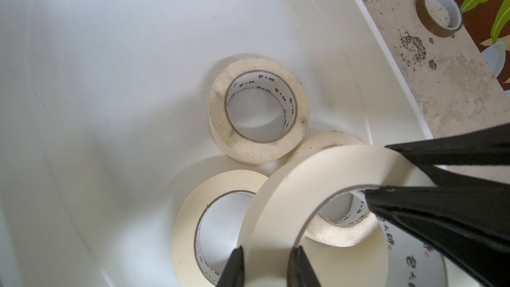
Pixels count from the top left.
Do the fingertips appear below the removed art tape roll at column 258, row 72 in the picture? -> yes
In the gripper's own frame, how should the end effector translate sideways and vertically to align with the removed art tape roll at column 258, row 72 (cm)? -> left 1.3, up 4.4
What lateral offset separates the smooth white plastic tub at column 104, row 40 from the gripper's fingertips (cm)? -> left 18.9
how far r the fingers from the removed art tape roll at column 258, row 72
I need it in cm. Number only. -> 19.4
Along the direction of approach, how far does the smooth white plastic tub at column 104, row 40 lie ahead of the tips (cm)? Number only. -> 20.3
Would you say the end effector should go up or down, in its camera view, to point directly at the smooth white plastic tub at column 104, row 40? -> up
